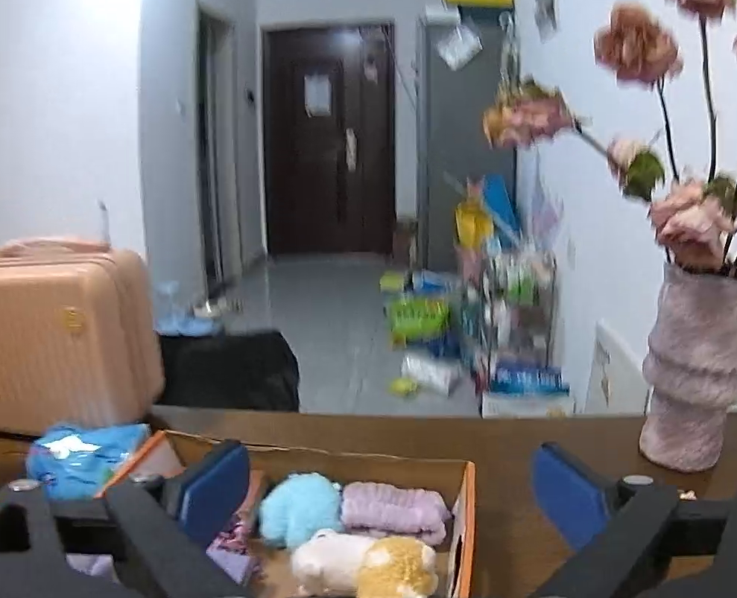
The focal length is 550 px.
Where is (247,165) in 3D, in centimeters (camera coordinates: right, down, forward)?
(-101.9, -111.7, 448.7)

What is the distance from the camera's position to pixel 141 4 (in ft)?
8.104

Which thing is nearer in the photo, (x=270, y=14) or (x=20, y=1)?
(x=20, y=1)

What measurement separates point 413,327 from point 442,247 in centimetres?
53.4

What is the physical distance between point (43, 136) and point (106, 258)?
2.674 m

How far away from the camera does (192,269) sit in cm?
351.1

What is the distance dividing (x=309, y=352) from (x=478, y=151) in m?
1.445

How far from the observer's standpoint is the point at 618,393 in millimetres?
1324

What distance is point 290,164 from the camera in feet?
15.764

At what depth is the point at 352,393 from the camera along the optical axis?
2500mm

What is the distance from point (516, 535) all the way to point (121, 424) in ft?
1.562

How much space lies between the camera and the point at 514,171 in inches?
117.69

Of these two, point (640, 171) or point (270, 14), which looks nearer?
point (640, 171)

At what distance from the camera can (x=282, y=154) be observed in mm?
4792

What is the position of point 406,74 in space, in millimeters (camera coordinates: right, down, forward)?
(311, -1929, 4496)

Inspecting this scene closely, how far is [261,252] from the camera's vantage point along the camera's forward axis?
4.992m
